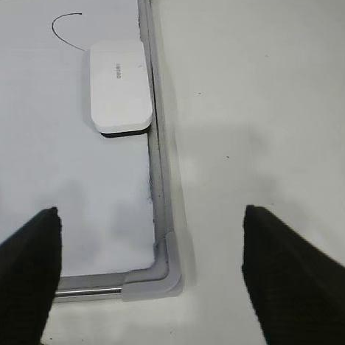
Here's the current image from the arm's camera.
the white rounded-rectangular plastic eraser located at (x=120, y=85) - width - 6.4 centimetres
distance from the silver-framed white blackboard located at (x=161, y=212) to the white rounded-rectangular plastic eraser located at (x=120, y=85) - 15.1 centimetres
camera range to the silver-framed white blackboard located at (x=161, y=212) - 32.5 centimetres
